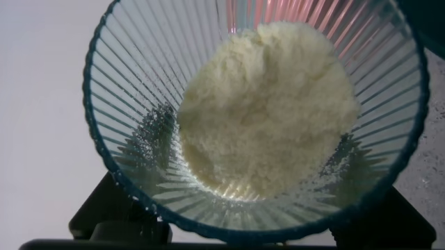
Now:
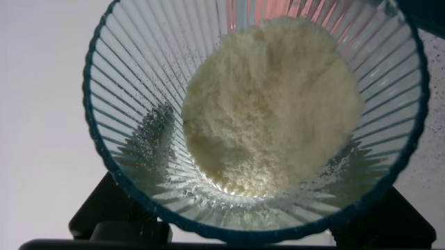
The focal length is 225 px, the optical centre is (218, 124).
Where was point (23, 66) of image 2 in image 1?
out of view
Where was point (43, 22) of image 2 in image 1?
out of view
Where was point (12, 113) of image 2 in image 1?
out of view
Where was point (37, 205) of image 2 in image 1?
out of view
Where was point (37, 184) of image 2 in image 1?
out of view
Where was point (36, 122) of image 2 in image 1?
out of view
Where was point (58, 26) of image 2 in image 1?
out of view
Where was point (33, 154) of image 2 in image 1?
out of view
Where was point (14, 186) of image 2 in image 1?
out of view
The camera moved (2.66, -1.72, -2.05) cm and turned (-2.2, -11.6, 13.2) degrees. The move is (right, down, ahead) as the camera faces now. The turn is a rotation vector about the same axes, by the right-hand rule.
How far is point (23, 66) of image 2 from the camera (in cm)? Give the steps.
In image 1: out of view, so can't triangulate
Depth by eye: about 31.7 cm
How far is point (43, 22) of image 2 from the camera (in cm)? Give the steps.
In image 1: out of view, so can't triangulate
Depth by eye: about 29.3 cm
